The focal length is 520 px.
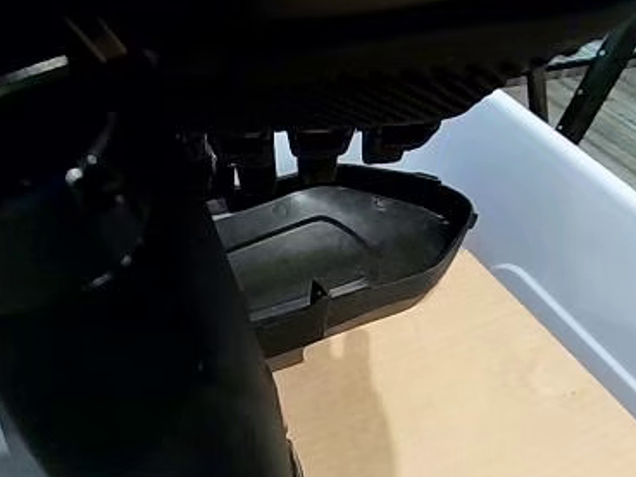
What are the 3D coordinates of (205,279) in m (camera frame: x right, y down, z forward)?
(-0.013, 0.005, 0.060)

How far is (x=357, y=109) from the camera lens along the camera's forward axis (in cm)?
7.0

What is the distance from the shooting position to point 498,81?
0.067m

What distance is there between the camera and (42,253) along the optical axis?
4.8cm

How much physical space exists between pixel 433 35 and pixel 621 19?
0.018 m

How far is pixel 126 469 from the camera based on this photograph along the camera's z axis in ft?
0.195

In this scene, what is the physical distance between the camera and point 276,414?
0.073m

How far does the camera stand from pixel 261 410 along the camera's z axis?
6.8 cm

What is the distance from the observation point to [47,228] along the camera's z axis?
48 mm

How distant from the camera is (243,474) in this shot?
66 mm

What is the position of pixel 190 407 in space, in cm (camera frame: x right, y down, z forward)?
(-1.5, 2.0, 5.9)

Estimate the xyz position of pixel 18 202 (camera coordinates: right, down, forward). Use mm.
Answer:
(-28, -3, 47)

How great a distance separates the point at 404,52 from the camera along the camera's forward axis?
59 mm

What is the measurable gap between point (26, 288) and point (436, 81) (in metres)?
0.050
